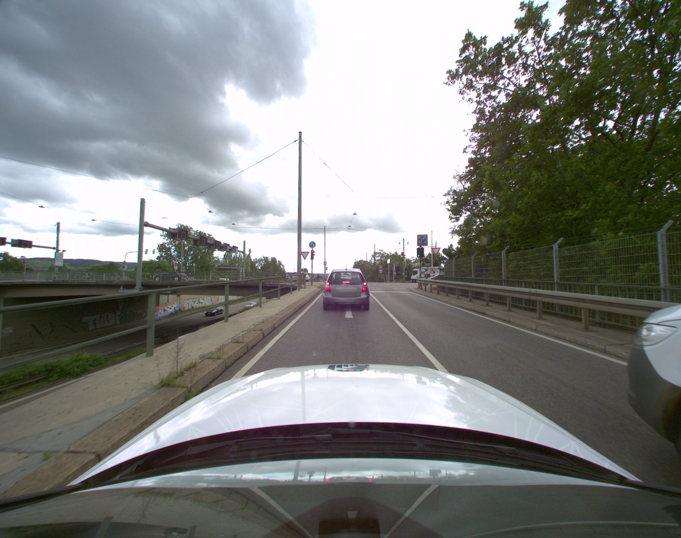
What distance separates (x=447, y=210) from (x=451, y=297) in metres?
8.98

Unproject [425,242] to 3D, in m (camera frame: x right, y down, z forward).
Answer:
(7.00, -2.17, 22.34)

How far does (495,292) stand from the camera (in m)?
8.95

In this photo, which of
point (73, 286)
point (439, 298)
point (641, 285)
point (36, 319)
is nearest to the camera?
point (641, 285)

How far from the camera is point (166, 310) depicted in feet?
161

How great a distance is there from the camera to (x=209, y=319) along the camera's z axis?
147 ft

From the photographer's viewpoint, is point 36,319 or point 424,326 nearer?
point 424,326

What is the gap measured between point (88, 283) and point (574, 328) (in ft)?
113

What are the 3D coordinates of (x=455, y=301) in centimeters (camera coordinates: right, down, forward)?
(481, 147, 1107)

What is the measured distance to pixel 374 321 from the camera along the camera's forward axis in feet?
24.4

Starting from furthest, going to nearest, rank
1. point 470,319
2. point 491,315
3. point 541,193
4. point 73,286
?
point 73,286 > point 541,193 > point 491,315 > point 470,319

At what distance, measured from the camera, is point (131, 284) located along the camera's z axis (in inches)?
940

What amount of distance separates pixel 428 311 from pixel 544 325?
356cm

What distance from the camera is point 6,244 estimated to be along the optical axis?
3840 cm

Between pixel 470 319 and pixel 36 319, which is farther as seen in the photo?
pixel 36 319

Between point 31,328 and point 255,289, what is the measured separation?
25102 millimetres

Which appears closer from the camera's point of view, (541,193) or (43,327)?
(541,193)

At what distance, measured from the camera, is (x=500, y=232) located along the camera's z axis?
11875mm

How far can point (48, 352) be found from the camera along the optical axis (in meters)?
24.4

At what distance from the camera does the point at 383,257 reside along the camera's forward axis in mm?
79774

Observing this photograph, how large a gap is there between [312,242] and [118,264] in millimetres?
57944

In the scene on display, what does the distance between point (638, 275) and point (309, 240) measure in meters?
19.5

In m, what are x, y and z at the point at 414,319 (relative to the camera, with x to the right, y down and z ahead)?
(2.10, 1.55, 7.74)
